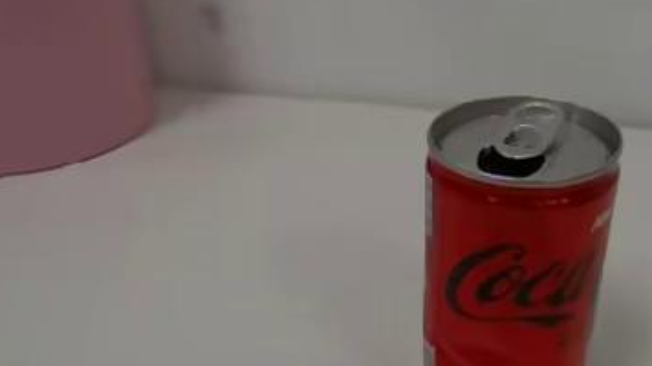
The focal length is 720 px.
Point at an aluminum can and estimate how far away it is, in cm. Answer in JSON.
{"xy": [517, 229], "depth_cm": 18.2}
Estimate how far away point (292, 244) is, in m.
0.336
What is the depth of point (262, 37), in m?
0.469
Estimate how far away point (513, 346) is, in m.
0.205
